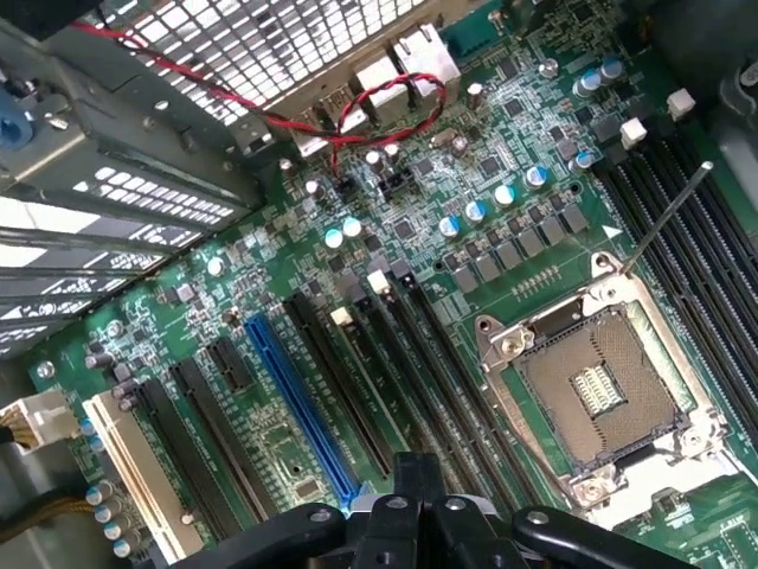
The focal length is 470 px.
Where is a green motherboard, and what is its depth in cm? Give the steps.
Pixel: (275, 277)
Edges: (301, 162), (568, 507)
Size in pixels = √((568 − 301)² + (507 − 162)²) = 436 px
True size ≈ 19.2 cm
Depth = focal length × true size ÷ size in pixels = 470 × 19.2 ÷ 436 = 20.7 cm
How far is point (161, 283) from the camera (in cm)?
22.0
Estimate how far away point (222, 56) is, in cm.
13.7
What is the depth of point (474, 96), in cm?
19.2
